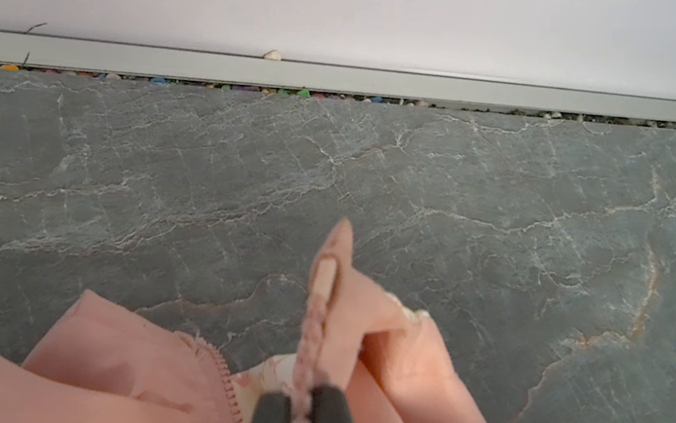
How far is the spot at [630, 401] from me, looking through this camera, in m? About 0.370 m.
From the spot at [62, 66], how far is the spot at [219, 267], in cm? About 14.8 cm.
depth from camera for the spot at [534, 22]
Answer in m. About 0.390 m.
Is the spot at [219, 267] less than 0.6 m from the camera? Yes.
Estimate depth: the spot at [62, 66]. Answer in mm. About 301 mm.
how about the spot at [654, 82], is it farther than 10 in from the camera Yes.
